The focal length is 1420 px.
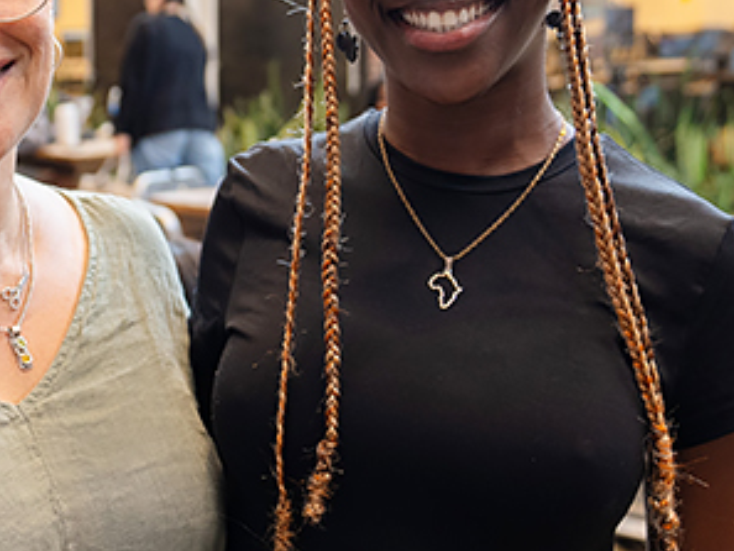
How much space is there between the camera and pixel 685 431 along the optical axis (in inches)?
45.6

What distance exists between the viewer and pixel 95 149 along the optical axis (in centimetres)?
795

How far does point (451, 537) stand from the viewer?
3.73 ft

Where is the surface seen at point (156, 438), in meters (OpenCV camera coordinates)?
(-0.19, 0.14, 1.26)

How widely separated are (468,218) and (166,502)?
14.1 inches

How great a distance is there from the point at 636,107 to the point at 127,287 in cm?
742

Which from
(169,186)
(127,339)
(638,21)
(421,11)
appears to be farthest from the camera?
(638,21)

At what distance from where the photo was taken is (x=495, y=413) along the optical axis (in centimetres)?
112

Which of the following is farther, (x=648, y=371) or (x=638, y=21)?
(x=638, y=21)

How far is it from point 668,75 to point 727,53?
347 millimetres

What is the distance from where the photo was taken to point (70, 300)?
1.33 meters

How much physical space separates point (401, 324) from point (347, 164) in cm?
18

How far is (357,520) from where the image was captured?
116 centimetres

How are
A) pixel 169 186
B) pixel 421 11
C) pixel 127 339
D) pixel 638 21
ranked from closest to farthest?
pixel 421 11 < pixel 127 339 < pixel 169 186 < pixel 638 21

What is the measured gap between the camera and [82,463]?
1208 mm

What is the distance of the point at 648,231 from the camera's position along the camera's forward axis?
3.76ft

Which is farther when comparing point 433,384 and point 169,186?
point 169,186

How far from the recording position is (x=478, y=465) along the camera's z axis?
1118 millimetres

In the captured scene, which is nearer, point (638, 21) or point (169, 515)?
point (169, 515)

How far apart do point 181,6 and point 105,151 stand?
0.95 m

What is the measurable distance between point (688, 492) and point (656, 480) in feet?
0.13

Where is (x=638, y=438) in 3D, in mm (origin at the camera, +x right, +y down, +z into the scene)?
(205, 124, 1132)

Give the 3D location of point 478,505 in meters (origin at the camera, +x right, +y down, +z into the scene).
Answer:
(0.08, 0.18, 1.13)
